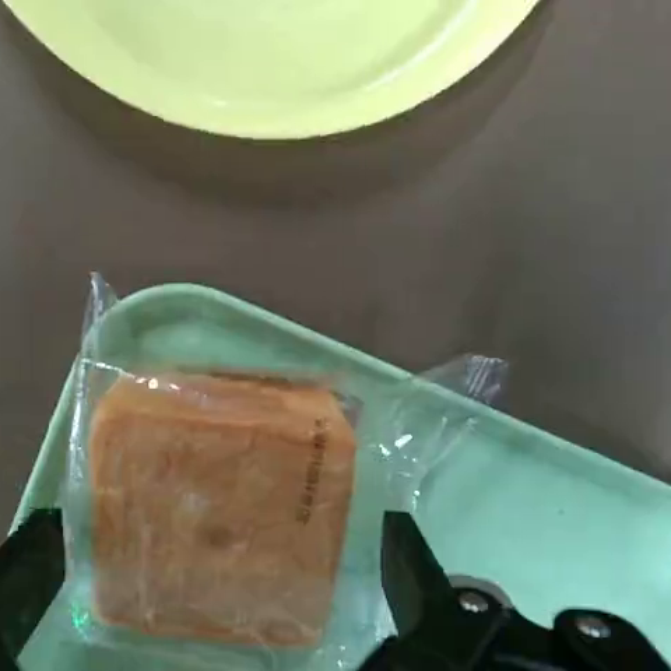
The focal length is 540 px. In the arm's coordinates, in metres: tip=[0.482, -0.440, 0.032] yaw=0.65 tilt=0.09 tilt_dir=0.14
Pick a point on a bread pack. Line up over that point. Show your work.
Bread pack: pixel (211, 510)
Where the gripper would land: (226, 519)
Offset right in the image ≈ -0.004 m
Offset up in the image ≈ 0.008 m
Image right, in the arm's axes = (cos(yaw), sin(yaw)) = (cos(0.65), sin(0.65)) = (0.796, 0.605)
Image up, in the arm's axes = (-sin(yaw), cos(yaw)) = (-0.605, 0.796)
Move = offset right × image right + offset up × image up = -0.004 × (0.796, 0.605) + 0.008 × (-0.605, 0.796) = (-0.008, 0.004) m
Goal = tip + move = (0.482, -0.440) + (-0.008, 0.004) = (0.474, -0.436) m
Length of the move = √((-0.008)² + 0.004²) = 0.009 m
Lined up before the move (within 0.02 m)? 0.009 < 0.02, so yes
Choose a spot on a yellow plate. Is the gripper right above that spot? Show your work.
Yellow plate: pixel (281, 55)
Where the gripper would land: (226, 519)
Offset right in the image ≈ 0.019 m
Offset up in the image ≈ 0.134 m
Image right, in the arm's axes = (cos(yaw), sin(yaw)) = (cos(0.65), sin(0.65)) = (0.796, 0.605)
Image up, in the arm's axes = (-sin(yaw), cos(yaw)) = (-0.605, 0.796)
Move = offset right × image right + offset up × image up = 0.019 × (0.796, 0.605) + 0.134 × (-0.605, 0.796) = (-0.066, 0.118) m
Goal = tip + move = (0.482, -0.440) + (-0.066, 0.118) = (0.416, -0.322) m
Length of the move = √((-0.066)² + 0.118²) = 0.135 m
Lined up (within 0.02 m)? 0.135 ≥ 0.02, so no
